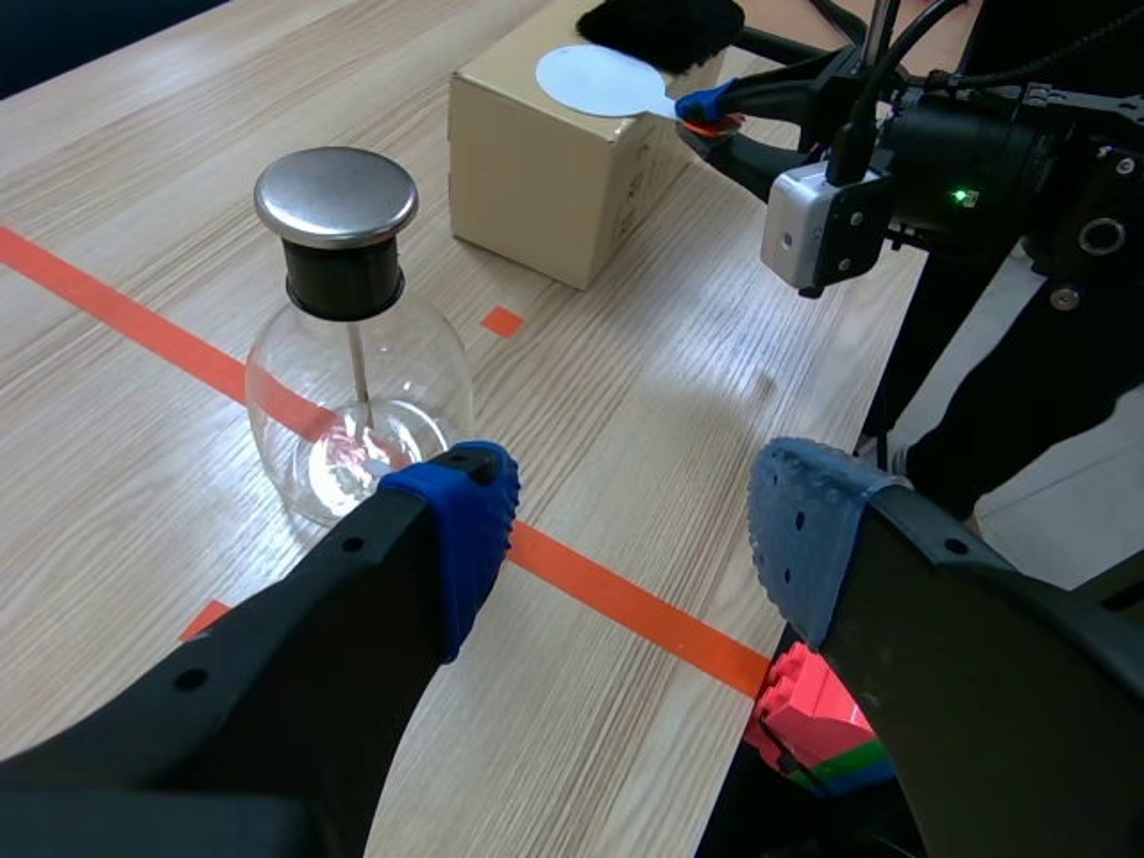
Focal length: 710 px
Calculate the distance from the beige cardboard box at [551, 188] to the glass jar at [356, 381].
180 millimeters
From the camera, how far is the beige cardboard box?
379 millimeters
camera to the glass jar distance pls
258 millimeters
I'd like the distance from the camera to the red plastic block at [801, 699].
263 millimeters
